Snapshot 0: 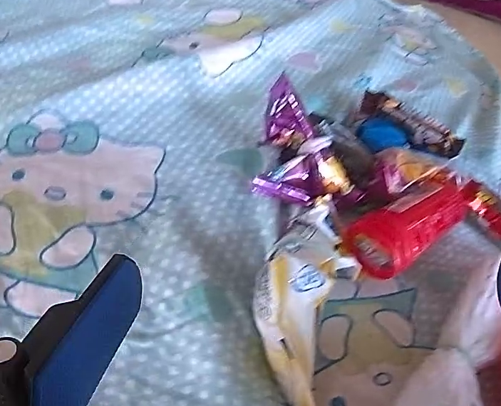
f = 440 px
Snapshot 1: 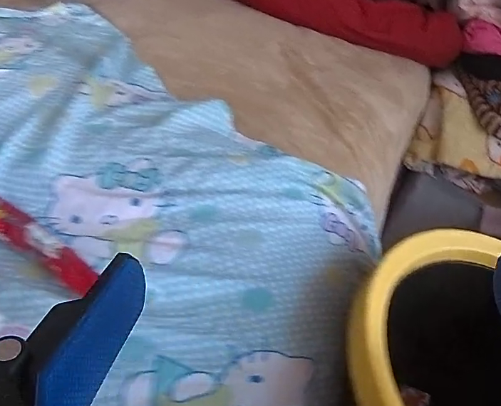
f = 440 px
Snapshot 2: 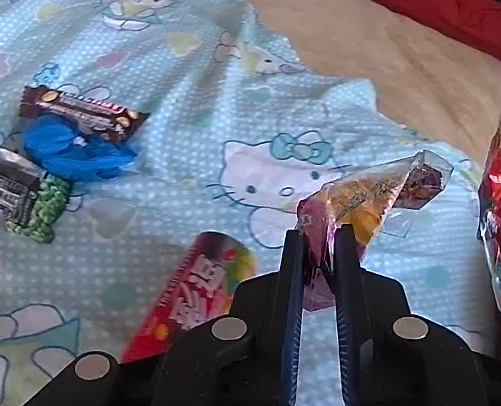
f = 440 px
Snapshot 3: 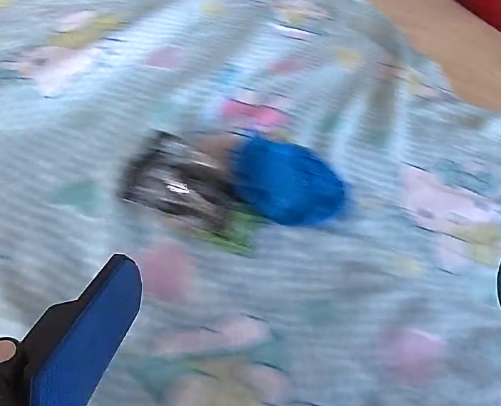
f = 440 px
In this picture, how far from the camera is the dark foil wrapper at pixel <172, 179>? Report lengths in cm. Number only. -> 22.1
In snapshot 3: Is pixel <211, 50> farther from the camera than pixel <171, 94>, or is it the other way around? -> pixel <211, 50>
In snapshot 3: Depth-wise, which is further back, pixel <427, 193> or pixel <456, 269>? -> pixel <427, 193>
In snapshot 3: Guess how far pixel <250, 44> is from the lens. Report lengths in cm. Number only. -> 33.9
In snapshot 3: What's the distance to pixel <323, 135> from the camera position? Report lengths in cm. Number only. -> 30.4
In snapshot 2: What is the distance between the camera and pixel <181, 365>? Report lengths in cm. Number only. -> 7.4
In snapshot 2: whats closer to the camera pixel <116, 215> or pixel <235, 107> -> pixel <116, 215>
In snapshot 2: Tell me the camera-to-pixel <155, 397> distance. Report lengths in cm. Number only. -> 6.7
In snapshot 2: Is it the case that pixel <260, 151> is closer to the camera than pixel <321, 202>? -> no
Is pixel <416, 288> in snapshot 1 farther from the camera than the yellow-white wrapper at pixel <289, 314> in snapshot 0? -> yes
